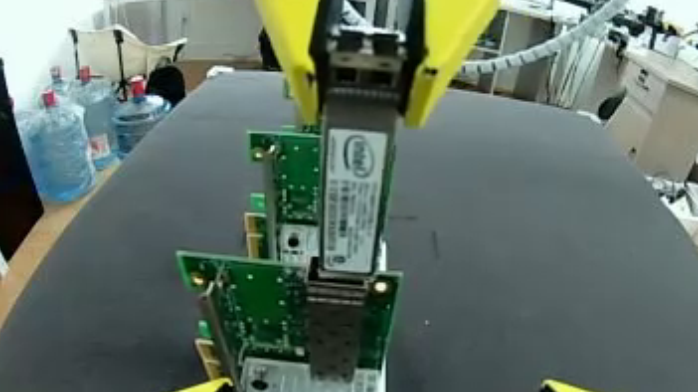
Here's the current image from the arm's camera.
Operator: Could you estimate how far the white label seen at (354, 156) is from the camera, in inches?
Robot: Roughly 3.6 inches.
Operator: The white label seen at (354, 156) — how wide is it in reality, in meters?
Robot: Roughly 0.013 meters.
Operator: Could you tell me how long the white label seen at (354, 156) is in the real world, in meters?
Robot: Roughly 0.032 meters.
